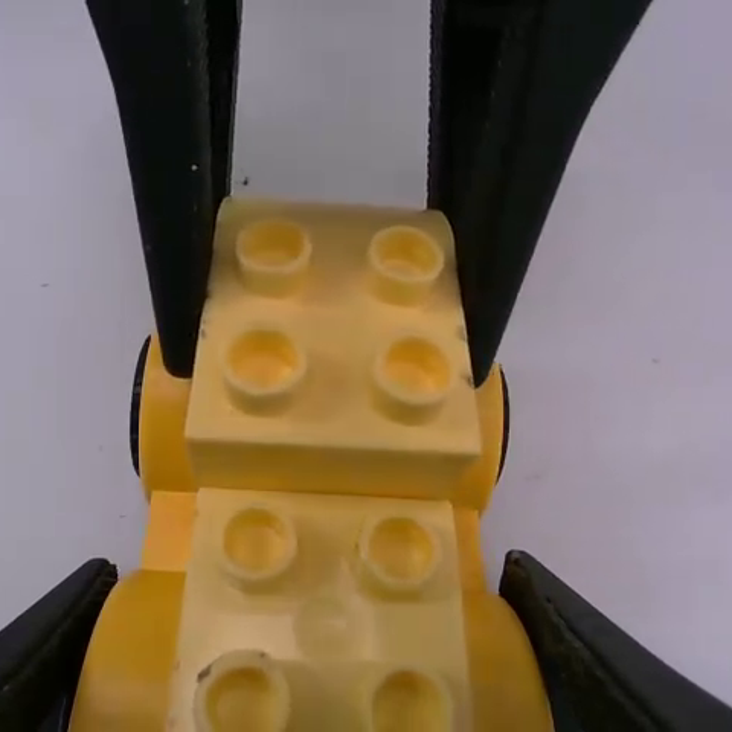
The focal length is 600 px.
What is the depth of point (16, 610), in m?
0.101
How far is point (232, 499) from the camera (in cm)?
7.2
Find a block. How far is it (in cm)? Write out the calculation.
Position in the image: (322, 624)
Edge pixels: (182, 610), (462, 610)
Size in pixels = 462 - 182 = 280 px
True size ≈ 3.1 cm
Distance from the camera = focal length · true size / size in pixels = 600 · 3.1 / 280 = 6.6 cm
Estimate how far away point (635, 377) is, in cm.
13.4
